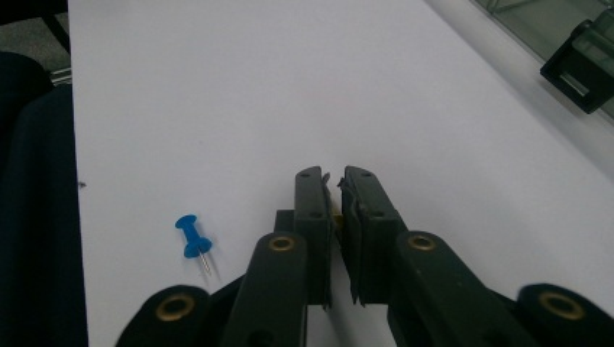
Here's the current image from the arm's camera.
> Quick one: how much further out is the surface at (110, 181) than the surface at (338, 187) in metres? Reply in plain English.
Something like 0.023 m.
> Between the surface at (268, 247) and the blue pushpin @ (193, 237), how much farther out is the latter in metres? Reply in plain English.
By about 0.039 m.
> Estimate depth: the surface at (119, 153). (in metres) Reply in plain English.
Around 0.128 m.
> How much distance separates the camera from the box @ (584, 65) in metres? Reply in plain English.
Maybe 0.121 m.
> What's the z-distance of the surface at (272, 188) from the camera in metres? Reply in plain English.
The depth is 0.119 m.
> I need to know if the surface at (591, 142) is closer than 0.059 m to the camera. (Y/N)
N
